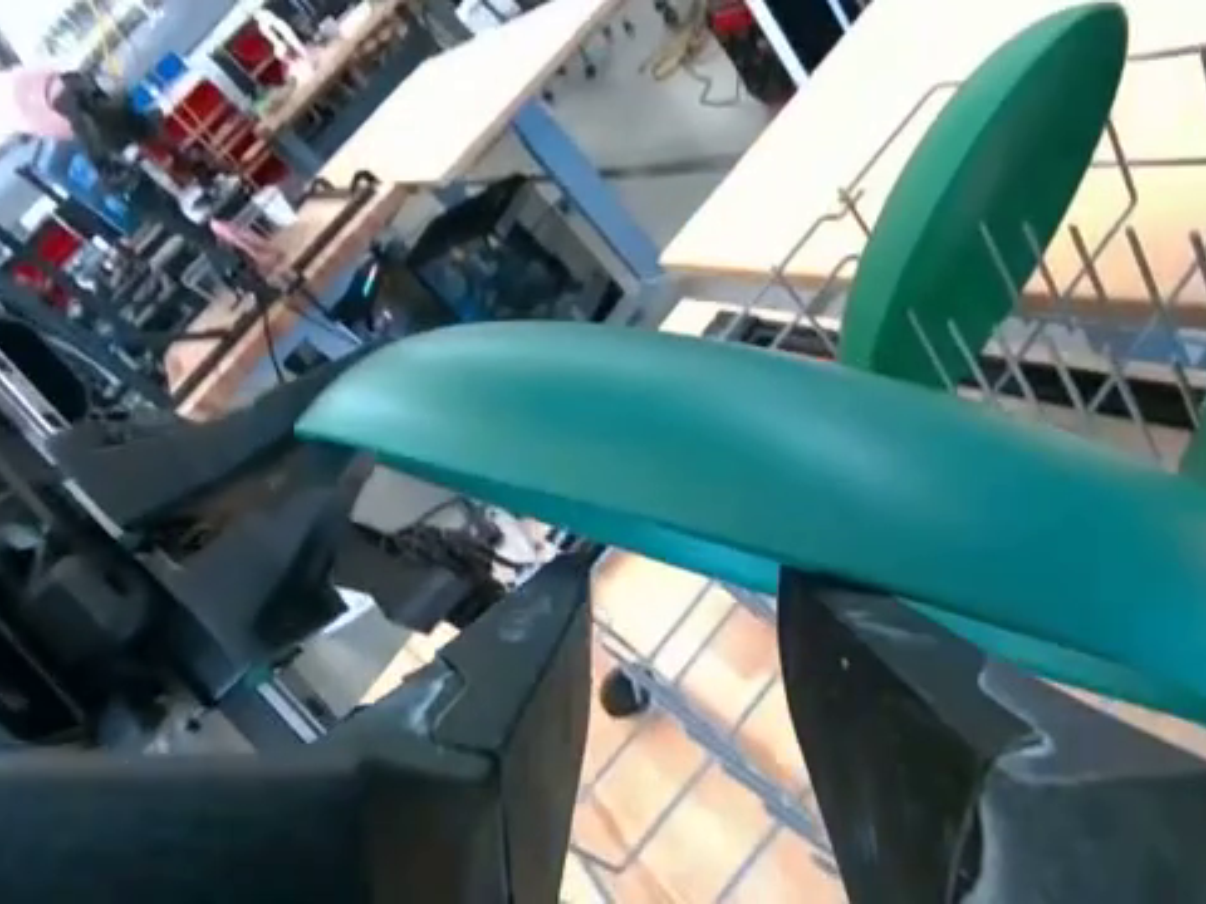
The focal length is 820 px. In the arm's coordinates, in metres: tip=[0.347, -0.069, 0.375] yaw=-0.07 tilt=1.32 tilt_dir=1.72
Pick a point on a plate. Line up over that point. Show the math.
Plate: at (817, 490)
Spot straight below the gripper: (690, 580)
Offset right in the picture ≈ 0.022 m
Offset up in the picture ≈ -0.001 m
Picture right, in the arm's axes = (cos(yaw), sin(yaw)) = (cos(-0.07), sin(-0.07)) = (0.998, -0.070)
Picture up, in the arm's axes = (-sin(yaw), cos(yaw)) = (0.070, 0.998)
Move = offset right × picture right + offset up × picture up = 0.022 × (0.998, -0.070) + (-0.001) × (0.070, 0.998) = (0.022, -0.003) m
Goal = tip + move = (0.347, -0.069) + (0.022, -0.003) = (0.369, -0.072) m
Distance to move = √(0.022² + (-0.003)²) = 0.022 m
Lined up before moving (within 0.02 m)? 0.022 ≥ 0.02, so no
